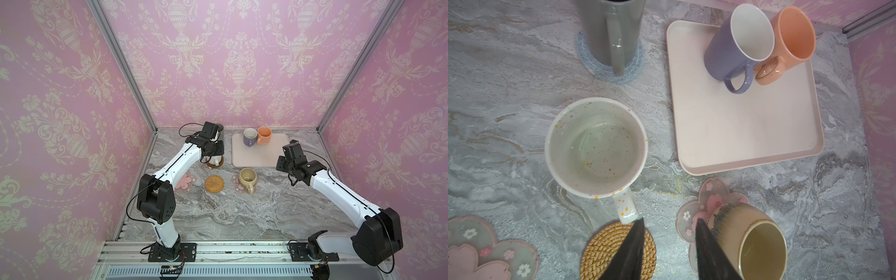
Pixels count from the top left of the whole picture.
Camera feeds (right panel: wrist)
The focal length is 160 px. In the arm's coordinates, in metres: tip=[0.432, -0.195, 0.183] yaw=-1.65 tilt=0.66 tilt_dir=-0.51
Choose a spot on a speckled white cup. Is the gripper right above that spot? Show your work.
Speckled white cup: pixel (595, 145)
Going straight down, the gripper lands at: (635, 185)
Offset right in the image ≈ -0.061 m
Offset up in the image ≈ 0.057 m
Image right, in the arm's axes = (cos(yaw), sin(yaw)) = (cos(-1.65), sin(-1.65)) = (-0.079, -0.997)
Image up, in the arm's axes = (-sin(yaw), cos(yaw)) = (0.997, -0.079)
Move = offset right × image right + offset up × image up = -0.061 × (-0.079, -0.997) + 0.057 × (0.997, -0.079) = (0.062, 0.056) m
Target = tip + move = (0.432, -0.195) + (0.062, 0.056) = (0.494, -0.139) m
Length of the move = √(0.062² + 0.056²) = 0.084 m
Lined up (within 0.02 m)? 0.084 ≥ 0.02, so no
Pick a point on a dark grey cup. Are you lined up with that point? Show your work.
Dark grey cup: pixel (611, 32)
Going straight down, the gripper lands at: (635, 185)
Offset right in the image ≈ -0.042 m
Offset up in the image ≈ 0.158 m
Image right, in the arm's axes = (cos(yaw), sin(yaw)) = (cos(-1.65), sin(-1.65)) = (-0.079, -0.997)
Image up, in the arm's axes = (-sin(yaw), cos(yaw)) = (0.997, -0.079)
Move = offset right × image right + offset up × image up = -0.042 × (-0.079, -0.997) + 0.158 × (0.997, -0.079) = (0.161, 0.029) m
Target = tip + move = (0.432, -0.195) + (0.161, 0.029) = (0.593, -0.166) m
Length of the move = √(0.161² + 0.029²) = 0.164 m
Lined up (within 0.02 m)? 0.164 ≥ 0.02, so no
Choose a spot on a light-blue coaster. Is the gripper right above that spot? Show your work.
Light-blue coaster: pixel (633, 72)
Going straight down, the gripper lands at: (635, 185)
Offset right in the image ≈ -0.011 m
Offset up in the image ≈ 0.174 m
Image right, in the arm's axes = (cos(yaw), sin(yaw)) = (cos(-1.65), sin(-1.65)) = (-0.079, -0.997)
Image up, in the arm's axes = (-sin(yaw), cos(yaw)) = (0.997, -0.079)
Move = offset right × image right + offset up × image up = -0.011 × (-0.079, -0.997) + 0.174 × (0.997, -0.079) = (0.174, -0.003) m
Target = tip + move = (0.432, -0.195) + (0.174, -0.003) = (0.606, -0.198) m
Length of the move = √(0.174² + (-0.003)²) = 0.174 m
Lined up (within 0.02 m)? 0.174 ≥ 0.02, so no
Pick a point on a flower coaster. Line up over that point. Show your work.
Flower coaster: pixel (705, 201)
Going straight down, the gripper lands at: (635, 185)
Offset right in the image ≈ 0.123 m
Offset up in the image ≈ -0.032 m
Image right, in the arm's axes = (cos(yaw), sin(yaw)) = (cos(-1.65), sin(-1.65)) = (-0.079, -0.997)
Image up, in the arm's axes = (-sin(yaw), cos(yaw)) = (0.997, -0.079)
Move = offset right × image right + offset up × image up = 0.123 × (-0.079, -0.997) + (-0.032) × (0.997, -0.079) = (-0.042, -0.120) m
Target = tip + move = (0.432, -0.195) + (-0.042, -0.120) = (0.390, -0.315) m
Length of the move = √((-0.042)² + (-0.120)²) = 0.127 m
Lined up before the move (within 0.02 m)? 0.127 ≥ 0.02, so no
